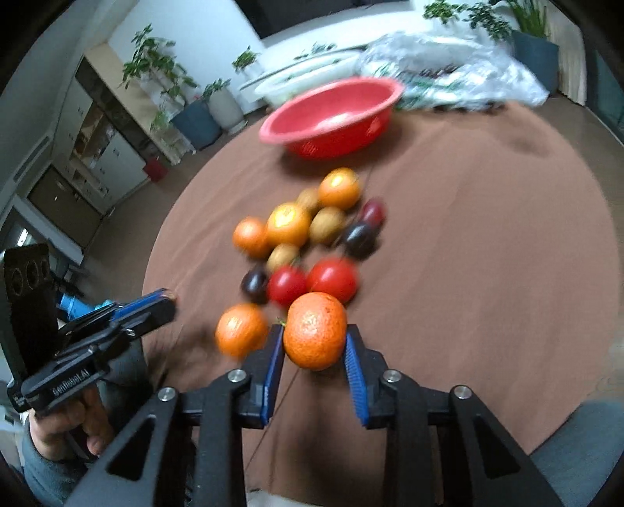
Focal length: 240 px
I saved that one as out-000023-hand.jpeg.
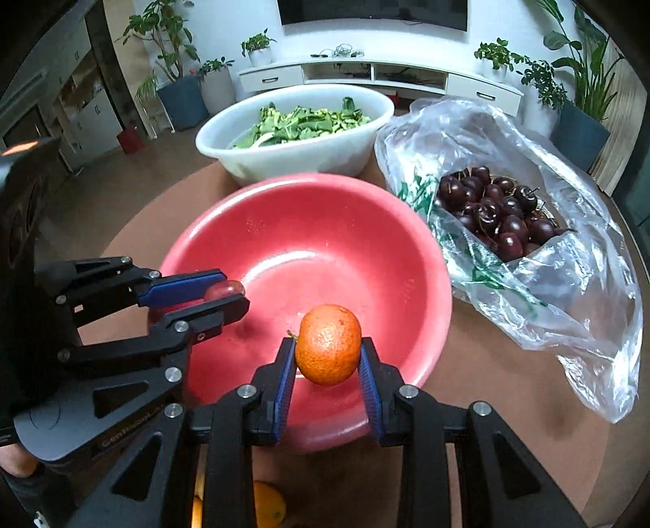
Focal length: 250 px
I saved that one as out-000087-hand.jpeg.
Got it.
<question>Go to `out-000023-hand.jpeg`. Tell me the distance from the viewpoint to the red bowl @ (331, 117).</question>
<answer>0.318 m.</answer>
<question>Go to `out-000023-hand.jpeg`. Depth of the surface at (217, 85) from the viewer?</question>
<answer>1.575 m.</answer>
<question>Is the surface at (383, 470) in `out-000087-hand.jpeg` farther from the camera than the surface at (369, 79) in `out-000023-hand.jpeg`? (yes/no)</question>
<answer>No.</answer>
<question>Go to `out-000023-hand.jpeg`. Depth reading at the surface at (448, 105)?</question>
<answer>0.232 m.</answer>
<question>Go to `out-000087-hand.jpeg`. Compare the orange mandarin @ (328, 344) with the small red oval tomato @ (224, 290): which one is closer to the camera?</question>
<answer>The orange mandarin.</answer>
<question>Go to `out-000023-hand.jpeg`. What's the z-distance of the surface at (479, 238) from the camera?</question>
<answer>0.147 m.</answer>
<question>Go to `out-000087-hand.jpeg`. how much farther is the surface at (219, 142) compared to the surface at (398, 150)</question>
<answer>0.074 m.</answer>
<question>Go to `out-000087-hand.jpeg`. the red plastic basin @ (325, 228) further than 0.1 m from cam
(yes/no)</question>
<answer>Yes.</answer>
